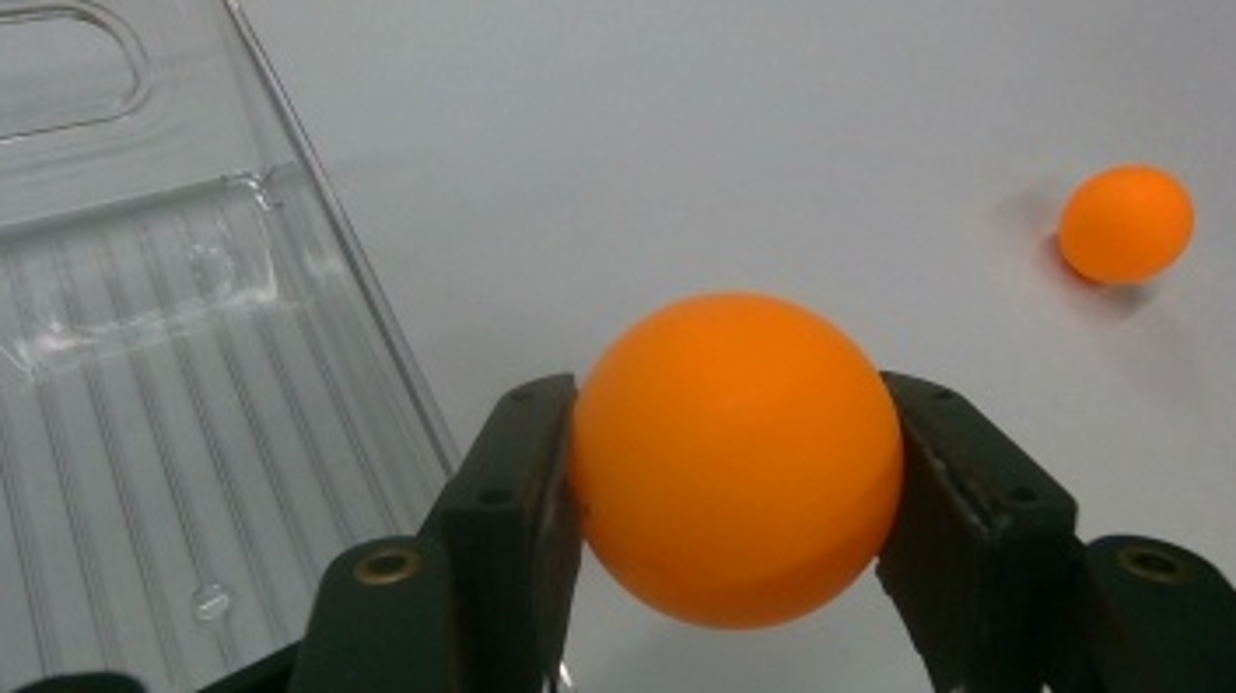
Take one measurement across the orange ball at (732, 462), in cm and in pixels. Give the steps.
Physical size ~ 3.6 cm
Edges: (572, 462), (901, 462)
Apparent size = 901 - 572 = 329 px
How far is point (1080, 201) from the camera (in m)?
0.26
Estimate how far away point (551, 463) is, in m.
0.08
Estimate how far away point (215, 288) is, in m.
0.21
